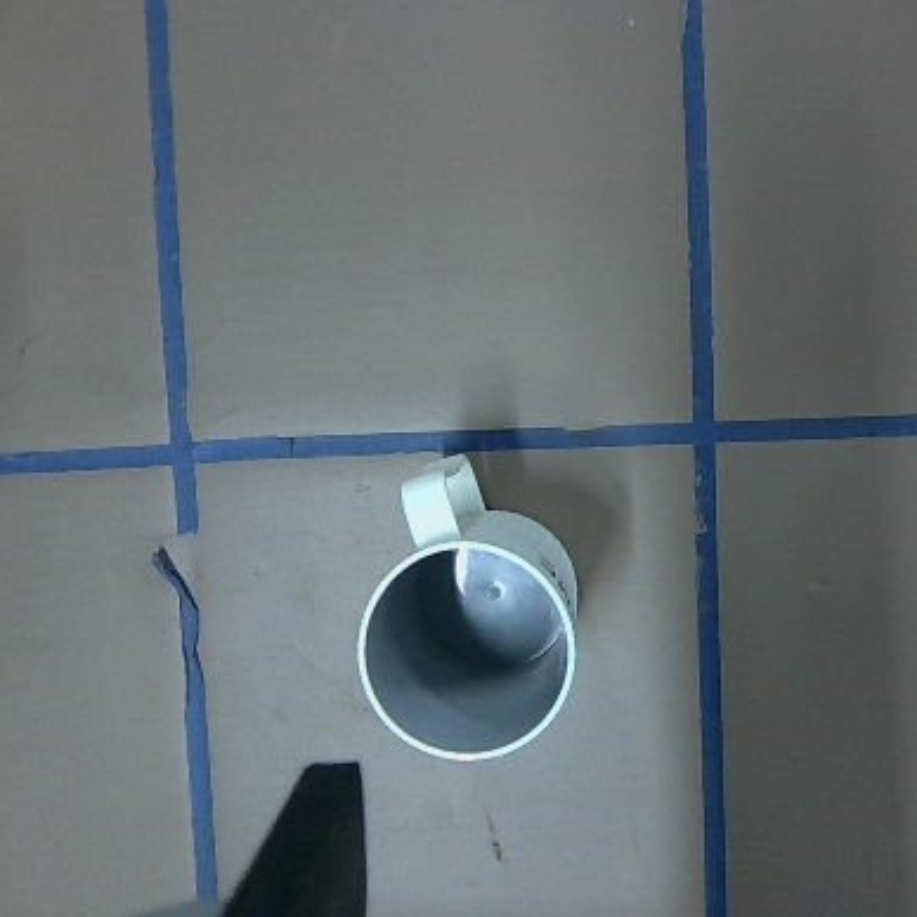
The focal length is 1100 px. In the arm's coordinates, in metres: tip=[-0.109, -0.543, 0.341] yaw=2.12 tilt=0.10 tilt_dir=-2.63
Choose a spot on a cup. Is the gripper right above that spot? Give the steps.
Cup: pixel (469, 629)
Where the gripper would land: (635, 510)
Error right in the picture: about -0.078 m
Error up in the picture: about -0.054 m
Picture right, in the arm's axes = (cos(yaw), sin(yaw)) = (cos(2.12), sin(2.12)) = (-0.522, 0.853)
Picture up, in the arm's axes = (-sin(yaw), cos(yaw)) = (-0.853, -0.522)
Move = error right * picture right + error up * picture up = -0.078 * (-0.522, 0.853) + (-0.054) * (-0.853, -0.522) = (0.087, -0.038) m
New position = tip + move = (-0.109, -0.543) + (0.087, -0.038) = (-0.022, -0.581) m
Length of the move = sqrt(0.087^2 + (-0.038)^2) = 0.095 m
Lined up (within 0.02 m)? 0.095 >= 0.02, so no
